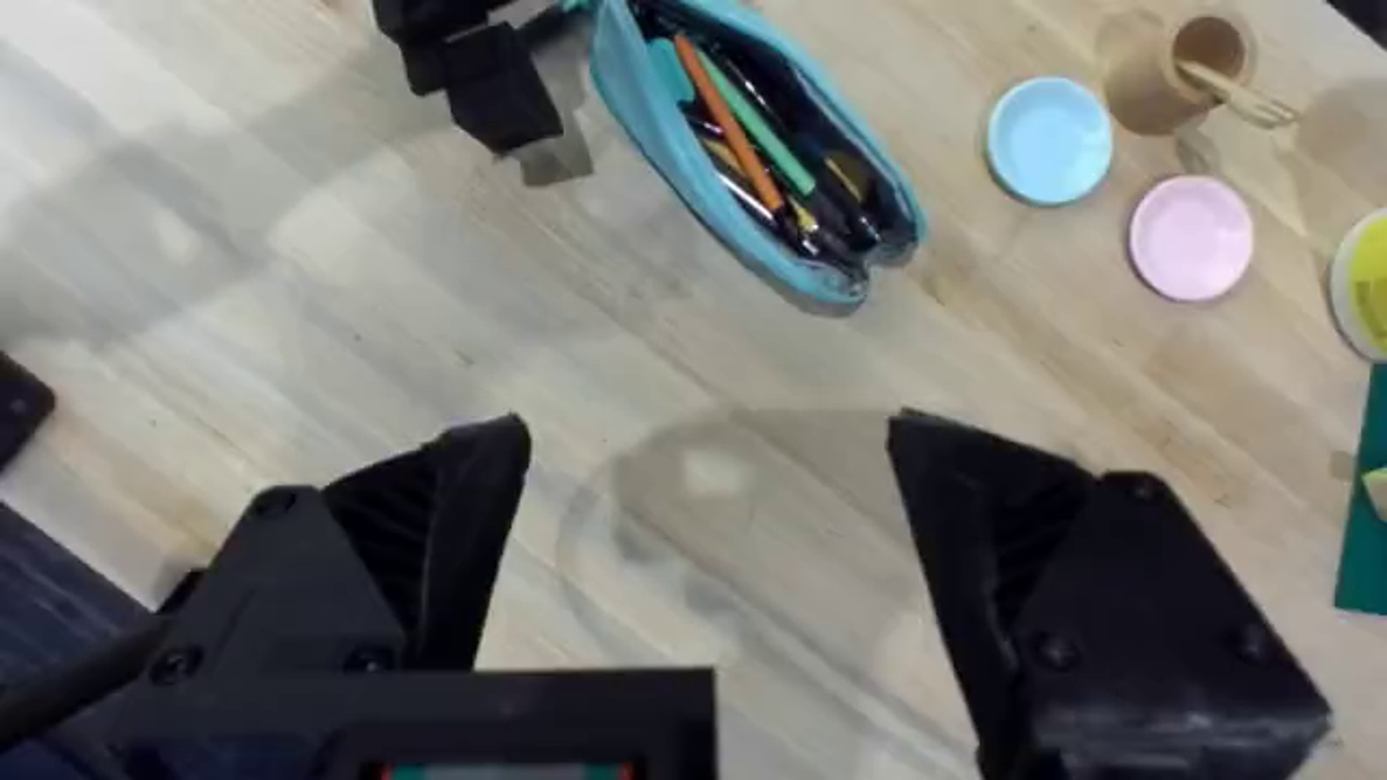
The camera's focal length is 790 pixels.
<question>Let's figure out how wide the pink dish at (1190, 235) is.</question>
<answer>The pink dish at (1190, 235) has a width of 8.1 cm.</answer>
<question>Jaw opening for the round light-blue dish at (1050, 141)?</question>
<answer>For the round light-blue dish at (1050, 141), the width is 8.3 cm.</answer>
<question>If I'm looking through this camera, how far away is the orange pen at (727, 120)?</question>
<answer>The z-distance from the camera to the orange pen at (727, 120) is 45.7 cm.</answer>
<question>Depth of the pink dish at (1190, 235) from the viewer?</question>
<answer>The camera is separated from the pink dish at (1190, 235) by 50.5 cm.</answer>
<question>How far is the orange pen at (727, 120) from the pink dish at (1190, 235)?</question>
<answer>The direct distance between the orange pen at (727, 120) and the pink dish at (1190, 235) works out to 30.7 cm.</answer>
